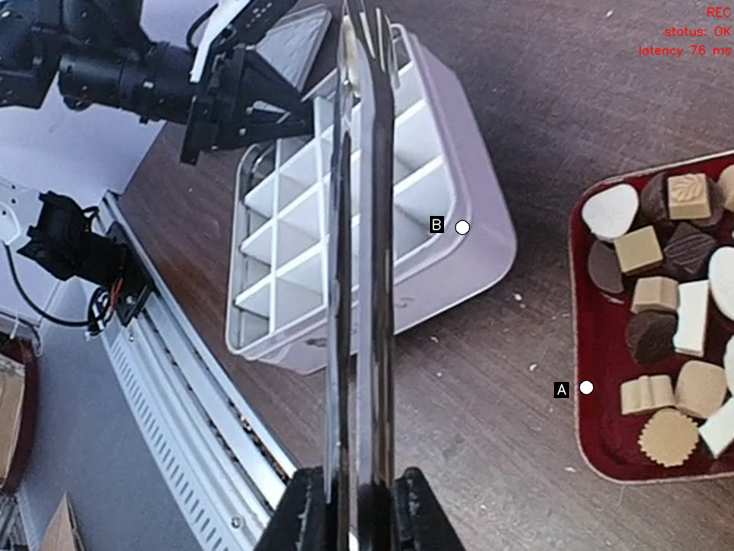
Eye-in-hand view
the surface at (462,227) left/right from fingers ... right 5 centimetres
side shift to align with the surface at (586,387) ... right 12 centimetres
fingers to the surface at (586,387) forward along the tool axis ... 11 centimetres
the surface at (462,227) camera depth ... 22 centimetres
